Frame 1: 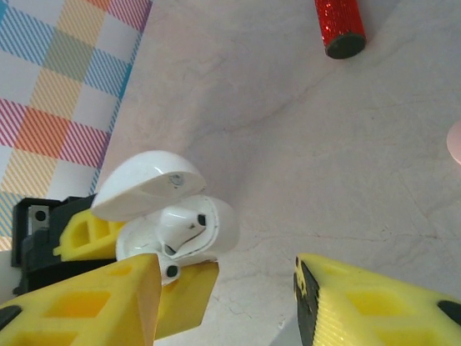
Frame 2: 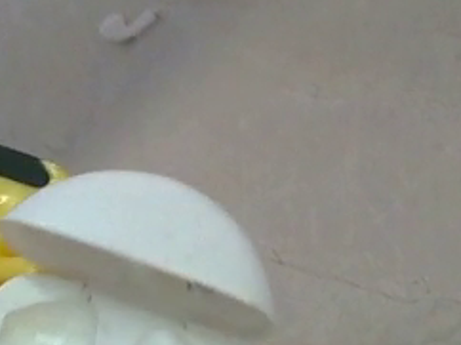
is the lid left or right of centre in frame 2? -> left
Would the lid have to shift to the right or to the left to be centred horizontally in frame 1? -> right
